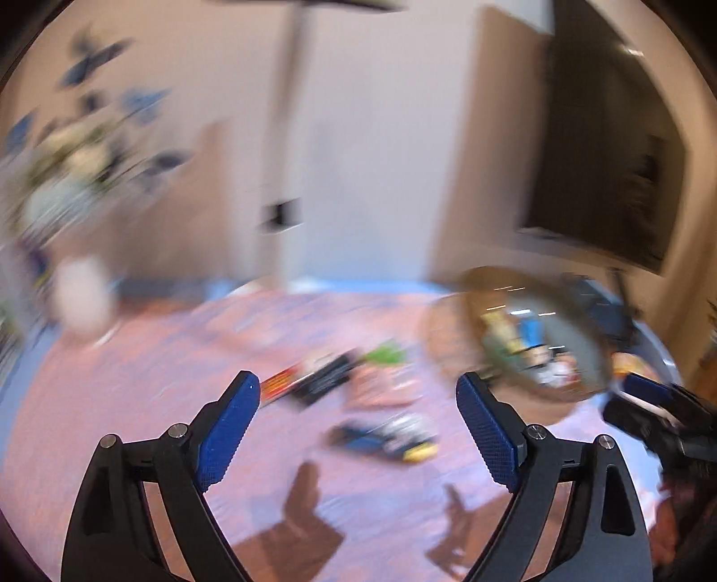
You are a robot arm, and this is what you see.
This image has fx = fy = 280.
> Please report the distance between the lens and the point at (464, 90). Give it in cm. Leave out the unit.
31.6
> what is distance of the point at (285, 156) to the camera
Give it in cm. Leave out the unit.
34.3
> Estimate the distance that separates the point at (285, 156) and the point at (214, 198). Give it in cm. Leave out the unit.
12.4
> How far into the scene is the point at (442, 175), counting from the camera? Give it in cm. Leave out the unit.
39.5
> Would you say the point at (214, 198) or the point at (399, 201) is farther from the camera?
point at (399, 201)
